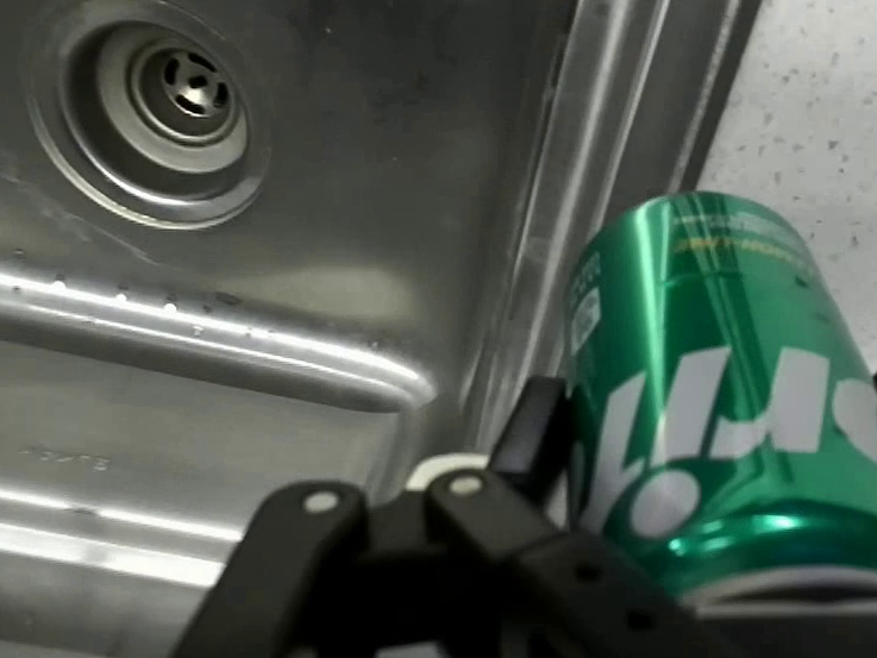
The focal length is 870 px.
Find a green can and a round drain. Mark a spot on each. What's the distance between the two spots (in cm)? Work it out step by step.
Green can: at (743, 474), depth ≈ 12.2 cm
Round drain: at (150, 119), depth ≈ 44.0 cm
Offset in the image plane ≈ 26.3 cm
Depth offset = 44.0 − 12.2 = 31.8 cm
Distance = √(offset in the image plane² + depth offset²) = √(26.3² + 31.8²) = 41.3 cm
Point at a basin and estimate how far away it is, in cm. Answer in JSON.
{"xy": [224, 146], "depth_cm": 44.1}
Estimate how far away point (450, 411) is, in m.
0.428
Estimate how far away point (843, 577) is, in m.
0.114
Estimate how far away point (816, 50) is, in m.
0.258
